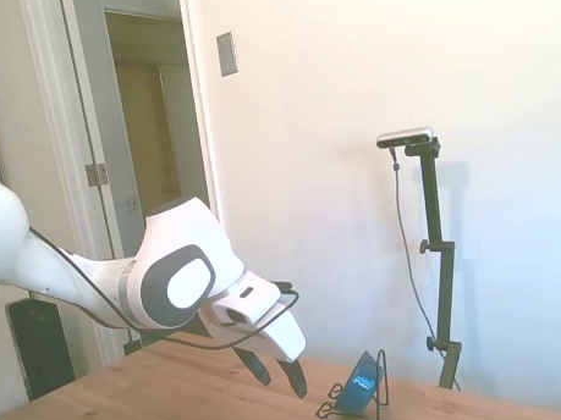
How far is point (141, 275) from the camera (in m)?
0.566
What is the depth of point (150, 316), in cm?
56.6
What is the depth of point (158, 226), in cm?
60.1
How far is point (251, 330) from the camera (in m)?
0.680
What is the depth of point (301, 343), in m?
0.653
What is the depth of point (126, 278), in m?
0.584
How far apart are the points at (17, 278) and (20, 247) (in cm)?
8.1
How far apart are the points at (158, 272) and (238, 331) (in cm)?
19.1
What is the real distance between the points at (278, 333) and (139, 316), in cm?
18.0
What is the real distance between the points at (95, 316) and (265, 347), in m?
0.236
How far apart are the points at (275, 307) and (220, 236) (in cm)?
12.0
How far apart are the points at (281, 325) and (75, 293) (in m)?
0.269
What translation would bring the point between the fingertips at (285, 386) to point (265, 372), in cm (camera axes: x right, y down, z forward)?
-3.1, -1.6, 2.6
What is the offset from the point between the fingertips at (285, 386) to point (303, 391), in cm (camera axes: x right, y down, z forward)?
2.5, -0.2, -4.2
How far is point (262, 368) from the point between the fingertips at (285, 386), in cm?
4.9
